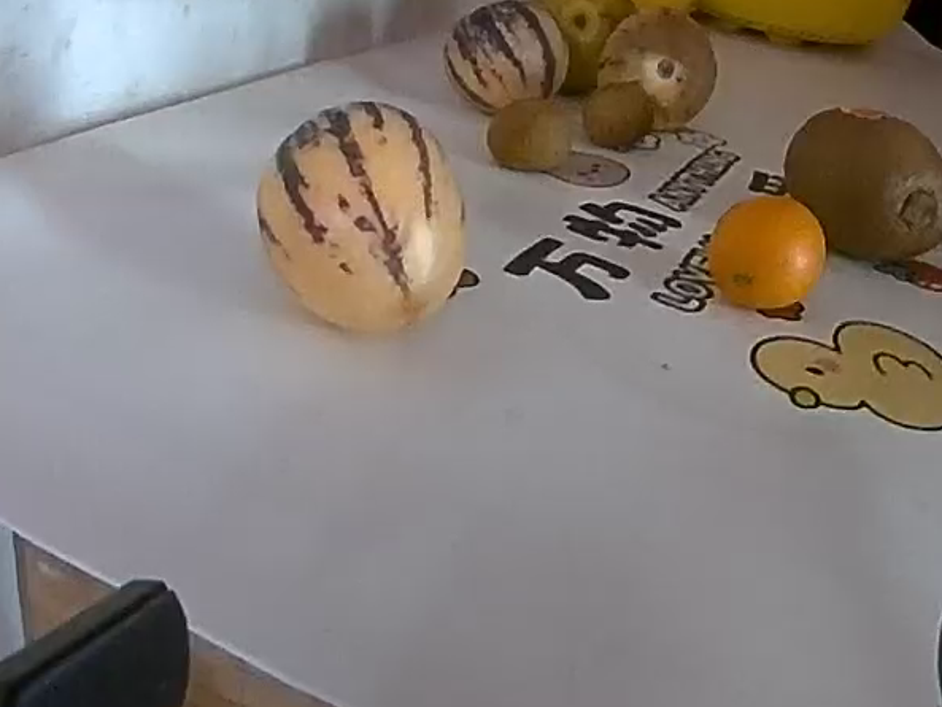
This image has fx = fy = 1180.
After img = np.flipud(img), which side of the striped pepino melon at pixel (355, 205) is the small orange fruit at pixel (769, 248) on, right or left?
right
In a horizontally flipped copy of this photo, which side of the striped pepino melon would the small orange fruit at pixel (769, 248) be on: right or left?
left
